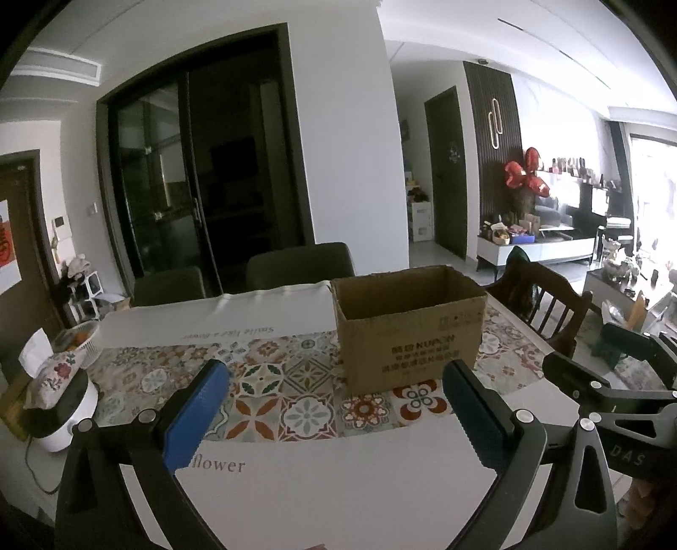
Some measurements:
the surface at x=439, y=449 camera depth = 11.2 in.
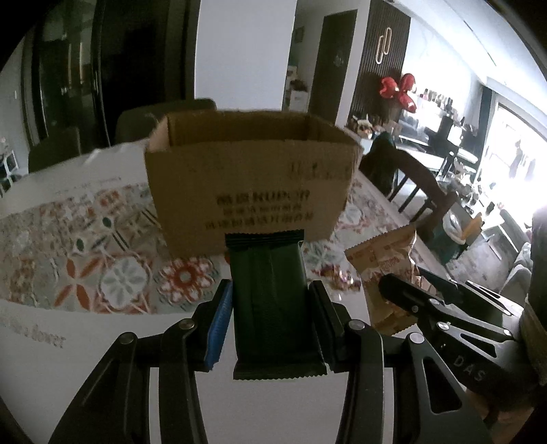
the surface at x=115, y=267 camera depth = 9.1 in.
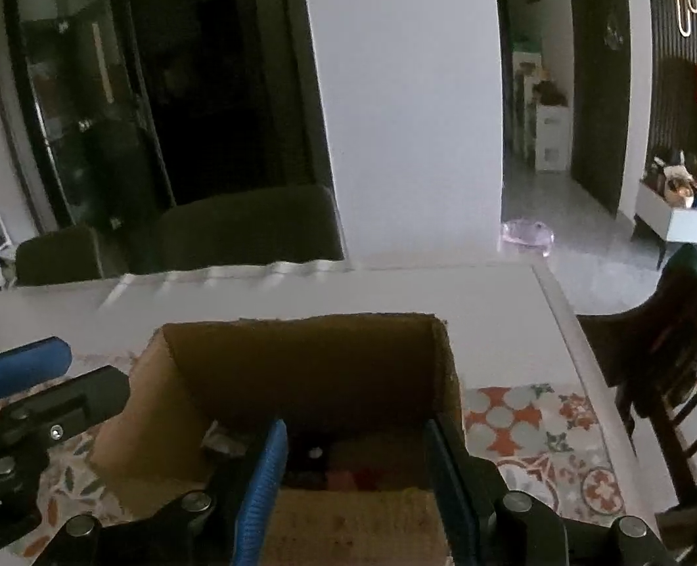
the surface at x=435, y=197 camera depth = 55.3 in.
